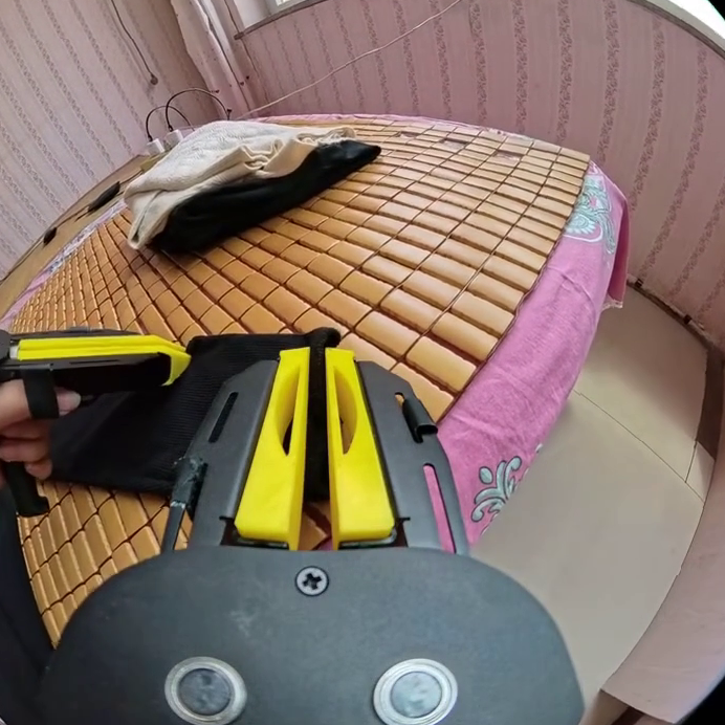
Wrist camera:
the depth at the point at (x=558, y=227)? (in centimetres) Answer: 21.6 cm
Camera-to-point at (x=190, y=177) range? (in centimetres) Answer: 25.8 cm
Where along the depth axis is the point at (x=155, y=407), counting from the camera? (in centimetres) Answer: 17.8 cm
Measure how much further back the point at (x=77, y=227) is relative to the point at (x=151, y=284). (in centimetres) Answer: 27.6 cm
